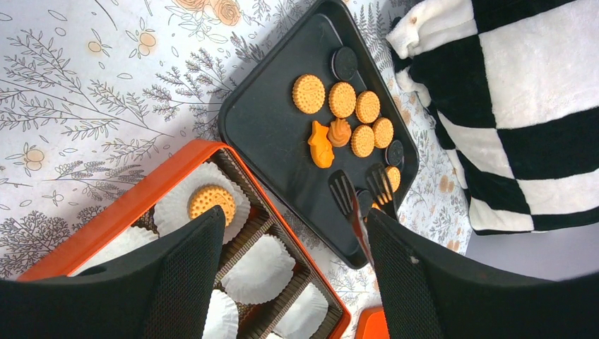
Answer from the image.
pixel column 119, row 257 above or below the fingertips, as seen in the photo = below
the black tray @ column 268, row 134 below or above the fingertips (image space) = above
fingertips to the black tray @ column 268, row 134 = 0.23 m
